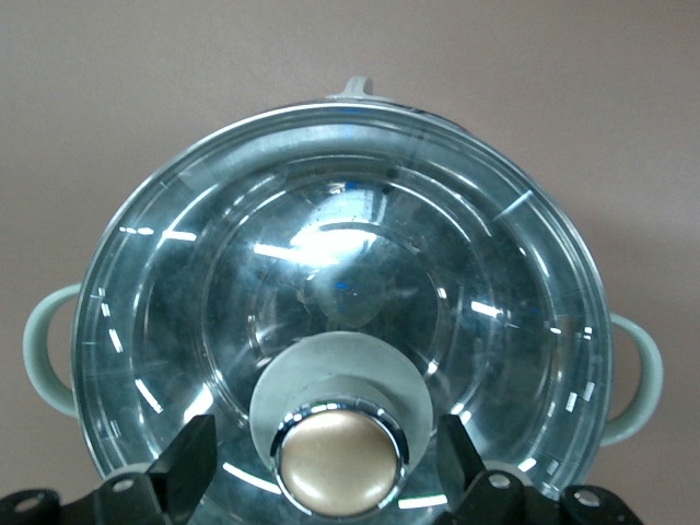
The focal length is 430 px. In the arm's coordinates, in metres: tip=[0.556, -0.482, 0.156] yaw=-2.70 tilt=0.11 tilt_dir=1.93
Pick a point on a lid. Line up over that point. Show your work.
Lid: at (327, 317)
Spot straight below the gripper: (326, 427)
Gap right in the picture ≈ -0.002 m
Gap up in the picture ≈ 0.029 m
Picture right, in the arm's axes = (cos(yaw), sin(yaw)) = (cos(-2.70), sin(-2.70)) = (-0.904, -0.427)
Picture up, in the arm's axes = (-sin(yaw), cos(yaw)) = (0.427, -0.904)
Move = gap right × picture right + gap up × picture up = -0.002 × (-0.904, -0.427) + 0.029 × (0.427, -0.904) = (0.014, -0.025) m
Target = tip + move = (0.556, -0.482) + (0.014, -0.025) = (0.570, -0.507) m
Distance to move = √(0.014² + (-0.025)²) = 0.029 m
Lined up before the move (within 0.02 m)? 0.029 ≥ 0.02, so no
